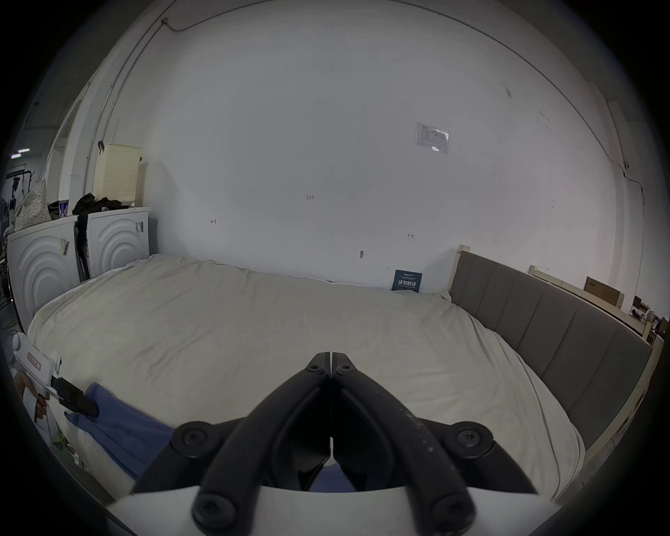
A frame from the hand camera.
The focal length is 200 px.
### Is the camera more than 20 centimetres away from point 233,415? Answer yes or no.
Yes

### Please tell me the depth of point 317,114 as seen from the camera. Round it. Say it as you would aloud.
Ninety-five centimetres

### Do you think point 458,318 or point 426,252 is closer to the camera?
Point 458,318

### Figure out whether point 416,250 or point 268,371 is nearer the camera.
Point 268,371

### If you measured straight from point 317,393 to point 317,114 with a ruler, what would you get? Round it. Say it as you would aloud.
One hundred thirty-one centimetres

### Point 317,393 is less than 20 centimetres from camera, true? Answer yes or no.
Yes

### If I drew a straight line from point 233,415 to point 268,371, how long would it be? Round it. Say it as you would aloud.
Fourteen centimetres

